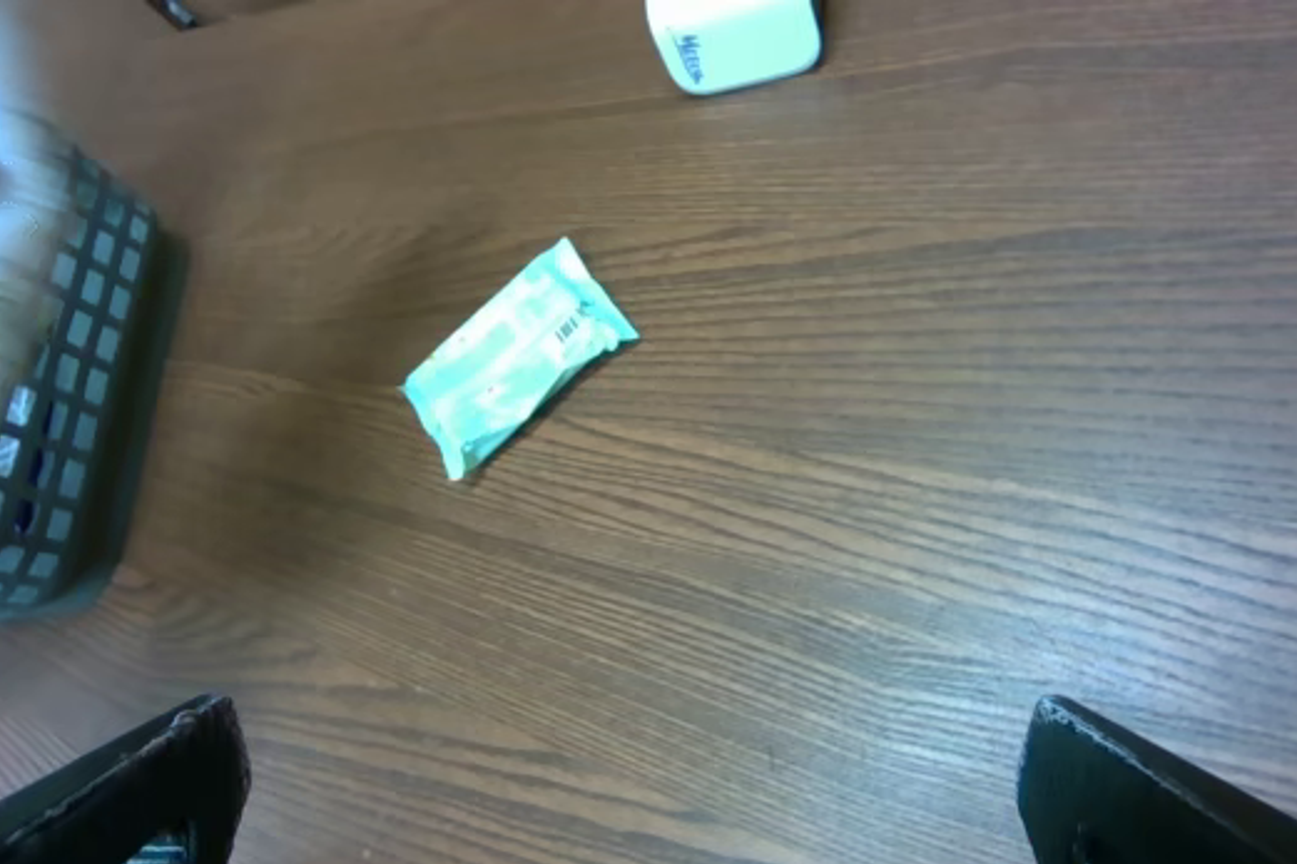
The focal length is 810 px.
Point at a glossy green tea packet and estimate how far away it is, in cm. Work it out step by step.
Location: (548, 324)
Endpoints: (425, 427), (600, 287)
Size in pixels = sqrt((600 - 425)^2 + (427 - 287)^2) = 224 px
True size ≈ 12.8 cm
Distance = focal length * true size / size in pixels = 810 * 12.8 / 224 = 46.3 cm
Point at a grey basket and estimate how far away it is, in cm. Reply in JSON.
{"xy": [18, 561], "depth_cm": 55.5}
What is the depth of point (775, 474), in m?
0.375
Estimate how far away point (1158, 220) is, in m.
0.336
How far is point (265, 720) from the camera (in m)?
0.470
